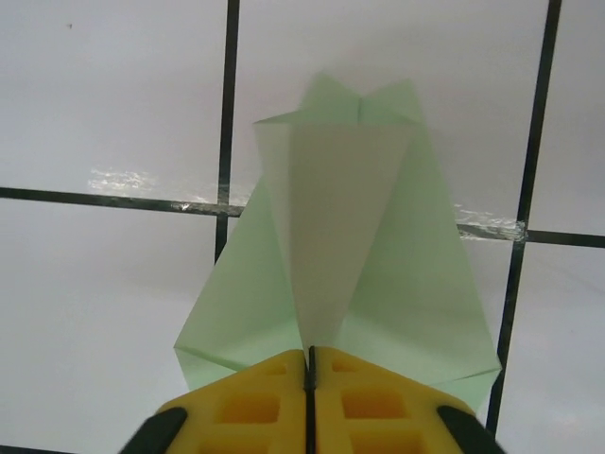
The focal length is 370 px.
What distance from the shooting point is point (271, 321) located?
0.11 m

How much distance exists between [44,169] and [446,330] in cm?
14.6

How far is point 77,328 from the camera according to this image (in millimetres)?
137

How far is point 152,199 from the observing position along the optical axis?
0.424ft

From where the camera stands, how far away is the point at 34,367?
0.14m

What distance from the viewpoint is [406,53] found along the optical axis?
118mm

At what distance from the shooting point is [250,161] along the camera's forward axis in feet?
0.41

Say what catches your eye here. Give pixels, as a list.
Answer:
- paper plane (331, 246)

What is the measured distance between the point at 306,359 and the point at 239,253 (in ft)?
0.15

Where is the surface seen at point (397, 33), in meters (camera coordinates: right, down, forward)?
(0.030, -0.063, 0.117)

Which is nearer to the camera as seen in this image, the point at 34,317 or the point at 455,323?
the point at 455,323

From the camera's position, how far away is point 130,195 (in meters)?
0.13

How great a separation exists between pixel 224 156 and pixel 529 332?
0.393ft

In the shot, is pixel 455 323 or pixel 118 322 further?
pixel 118 322

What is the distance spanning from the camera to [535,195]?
0.396 ft

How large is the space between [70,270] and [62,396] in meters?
0.05

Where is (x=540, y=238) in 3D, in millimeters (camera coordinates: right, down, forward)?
(79, 3, 122)
